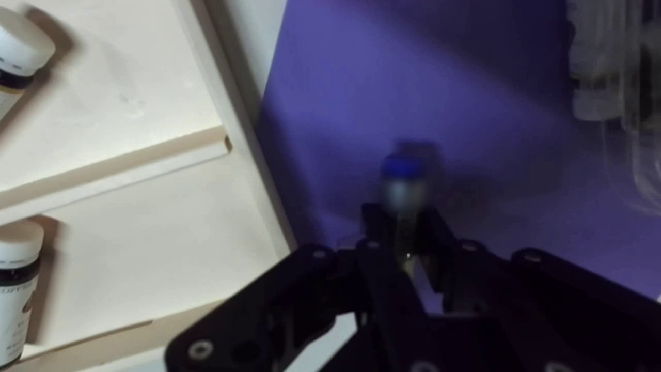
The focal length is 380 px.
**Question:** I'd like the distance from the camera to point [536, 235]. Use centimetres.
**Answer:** 20.6 cm

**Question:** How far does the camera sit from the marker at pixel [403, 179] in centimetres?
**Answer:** 15.2 cm

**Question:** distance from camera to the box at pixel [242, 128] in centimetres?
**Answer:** 14.7 cm

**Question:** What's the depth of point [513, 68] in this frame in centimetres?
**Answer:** 16.8 cm

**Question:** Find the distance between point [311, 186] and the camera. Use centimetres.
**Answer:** 18.3 cm

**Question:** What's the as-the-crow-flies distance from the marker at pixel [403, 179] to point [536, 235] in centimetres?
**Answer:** 10.2 cm

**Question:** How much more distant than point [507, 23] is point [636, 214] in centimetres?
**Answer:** 4.5 cm

